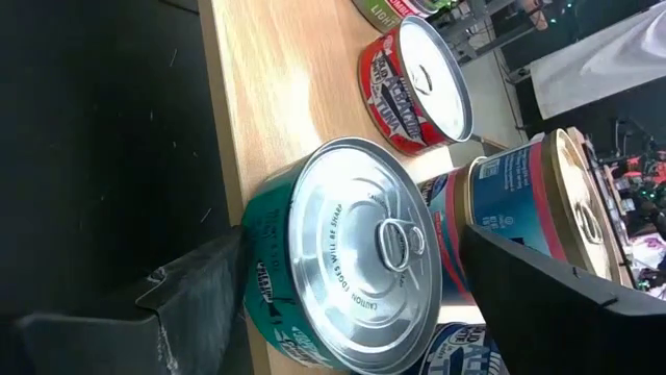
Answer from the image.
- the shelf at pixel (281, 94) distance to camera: 16 centimeters
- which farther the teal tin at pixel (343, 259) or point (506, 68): point (506, 68)
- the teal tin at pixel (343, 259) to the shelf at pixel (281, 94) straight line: 9 centimeters
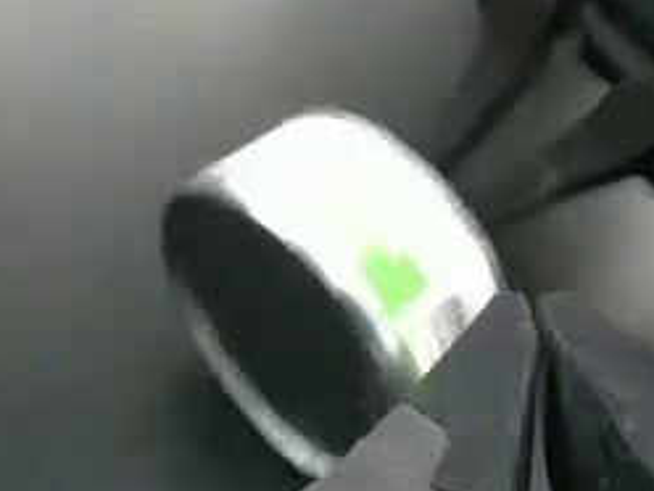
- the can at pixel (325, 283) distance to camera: 17 centimeters
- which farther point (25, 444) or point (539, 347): point (25, 444)
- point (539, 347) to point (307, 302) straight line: 9 centimeters
